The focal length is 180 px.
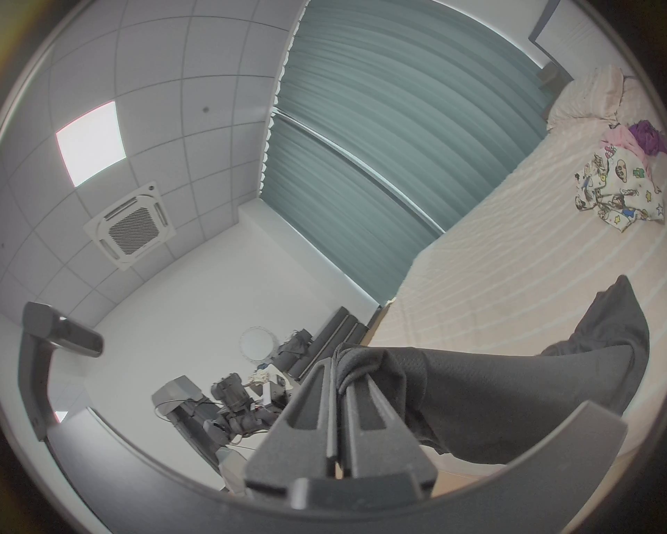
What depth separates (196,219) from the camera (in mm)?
2236

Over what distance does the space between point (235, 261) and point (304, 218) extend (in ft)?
4.40

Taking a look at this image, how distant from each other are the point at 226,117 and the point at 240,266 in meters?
2.10

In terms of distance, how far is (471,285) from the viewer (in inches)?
23.35

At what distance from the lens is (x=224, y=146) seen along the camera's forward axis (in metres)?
1.77

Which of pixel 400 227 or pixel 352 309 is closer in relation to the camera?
pixel 400 227

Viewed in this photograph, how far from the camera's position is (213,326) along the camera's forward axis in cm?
216.7

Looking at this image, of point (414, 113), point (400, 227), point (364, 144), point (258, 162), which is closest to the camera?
point (414, 113)

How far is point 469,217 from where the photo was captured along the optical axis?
1.08 metres

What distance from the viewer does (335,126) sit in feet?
5.32

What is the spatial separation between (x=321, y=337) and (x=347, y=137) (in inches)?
94.07

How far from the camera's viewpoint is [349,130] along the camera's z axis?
1575 mm

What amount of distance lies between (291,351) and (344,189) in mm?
2039

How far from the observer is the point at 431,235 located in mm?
1734

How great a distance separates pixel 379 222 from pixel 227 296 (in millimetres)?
2355

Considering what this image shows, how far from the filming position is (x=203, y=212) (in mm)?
2273

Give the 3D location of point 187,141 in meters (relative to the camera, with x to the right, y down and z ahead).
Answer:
(-1.548, -1.340, 1.338)

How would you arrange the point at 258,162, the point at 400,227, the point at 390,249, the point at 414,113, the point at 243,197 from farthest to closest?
the point at 243,197 > the point at 258,162 > the point at 390,249 > the point at 400,227 > the point at 414,113

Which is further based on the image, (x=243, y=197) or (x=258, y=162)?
(x=243, y=197)

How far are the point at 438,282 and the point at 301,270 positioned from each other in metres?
2.15

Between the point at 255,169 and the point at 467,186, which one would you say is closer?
the point at 467,186

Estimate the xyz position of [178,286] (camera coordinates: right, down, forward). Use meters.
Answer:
(-2.360, 0.293, 2.213)

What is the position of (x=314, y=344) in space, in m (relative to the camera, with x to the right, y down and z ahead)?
(-0.232, 0.983, 2.192)
